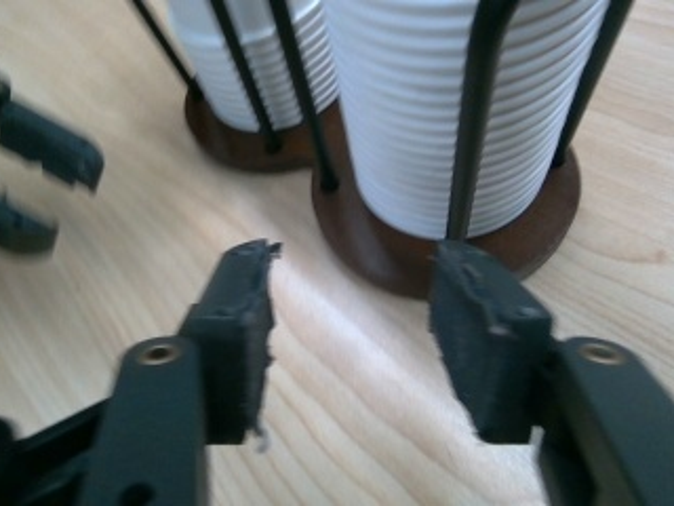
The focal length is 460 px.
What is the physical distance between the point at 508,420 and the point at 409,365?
0.090 meters

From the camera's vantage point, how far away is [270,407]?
0.550 feet

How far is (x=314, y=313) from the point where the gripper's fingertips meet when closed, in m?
0.074

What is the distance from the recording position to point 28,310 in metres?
0.206

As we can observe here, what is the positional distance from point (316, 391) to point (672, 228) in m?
0.147

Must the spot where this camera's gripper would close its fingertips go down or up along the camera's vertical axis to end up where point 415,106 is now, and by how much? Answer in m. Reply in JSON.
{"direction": "up", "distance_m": 0.046}

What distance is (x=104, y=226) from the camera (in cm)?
22.4

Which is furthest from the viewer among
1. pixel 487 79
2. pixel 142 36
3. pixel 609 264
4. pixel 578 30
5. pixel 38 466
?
pixel 142 36

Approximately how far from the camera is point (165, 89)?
26.9cm

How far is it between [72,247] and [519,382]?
21.8 centimetres

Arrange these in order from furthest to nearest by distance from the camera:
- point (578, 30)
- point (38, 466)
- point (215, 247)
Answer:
1. point (215, 247)
2. point (578, 30)
3. point (38, 466)

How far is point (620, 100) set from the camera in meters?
0.212

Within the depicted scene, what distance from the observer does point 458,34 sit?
0.104 m

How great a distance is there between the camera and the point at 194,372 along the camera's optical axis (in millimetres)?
63

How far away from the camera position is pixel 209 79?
20.2 centimetres

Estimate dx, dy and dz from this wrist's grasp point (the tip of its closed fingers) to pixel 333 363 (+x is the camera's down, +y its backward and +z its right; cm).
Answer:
(3.5, -6.0, -0.5)

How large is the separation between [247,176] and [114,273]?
78mm

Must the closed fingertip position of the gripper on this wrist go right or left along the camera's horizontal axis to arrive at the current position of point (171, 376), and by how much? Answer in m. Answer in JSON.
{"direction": "left", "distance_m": 0.026}

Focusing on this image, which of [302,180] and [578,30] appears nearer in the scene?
[578,30]

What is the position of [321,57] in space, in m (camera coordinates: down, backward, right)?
(-0.086, -0.201, -0.007)

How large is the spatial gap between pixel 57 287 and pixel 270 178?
0.114 metres

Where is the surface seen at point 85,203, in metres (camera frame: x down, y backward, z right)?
(-0.026, -0.234, -0.133)

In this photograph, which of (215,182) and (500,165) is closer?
(500,165)

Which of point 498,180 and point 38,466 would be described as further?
point 498,180

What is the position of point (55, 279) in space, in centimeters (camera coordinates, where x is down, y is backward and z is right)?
(1.3, -21.3, -13.6)

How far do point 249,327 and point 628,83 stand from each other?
225 millimetres

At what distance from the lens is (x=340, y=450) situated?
0.516 feet
